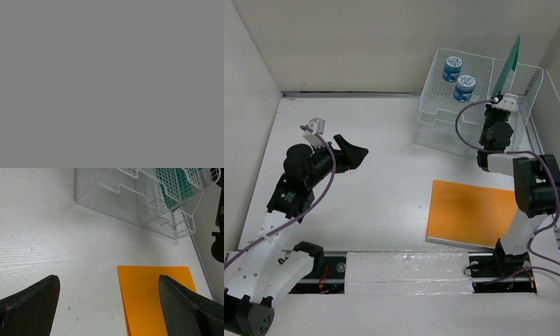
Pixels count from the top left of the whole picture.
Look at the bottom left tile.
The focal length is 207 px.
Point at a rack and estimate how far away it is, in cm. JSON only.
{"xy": [125, 190], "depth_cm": 63.3}
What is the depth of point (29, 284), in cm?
37.0
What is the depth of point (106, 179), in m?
0.59
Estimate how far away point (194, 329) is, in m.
0.08
